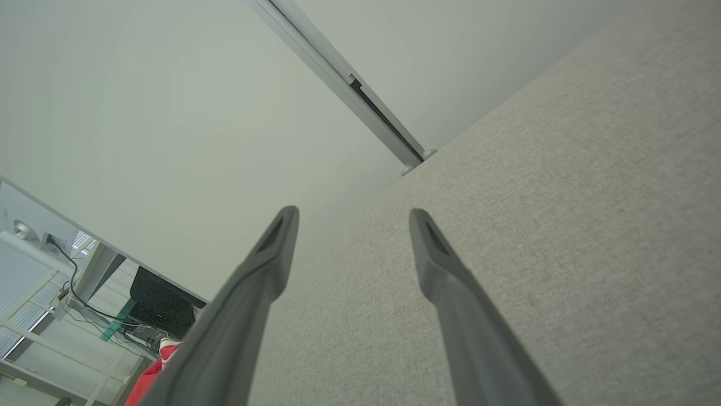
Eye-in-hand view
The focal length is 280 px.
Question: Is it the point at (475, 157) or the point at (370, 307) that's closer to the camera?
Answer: The closer one is the point at (370, 307).

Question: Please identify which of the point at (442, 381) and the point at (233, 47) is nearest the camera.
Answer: The closer one is the point at (442, 381).

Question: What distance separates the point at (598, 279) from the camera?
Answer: Its depth is about 0.157 meters.

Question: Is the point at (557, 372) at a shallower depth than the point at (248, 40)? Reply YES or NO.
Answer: YES.

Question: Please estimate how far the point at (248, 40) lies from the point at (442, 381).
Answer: roughly 0.663 meters

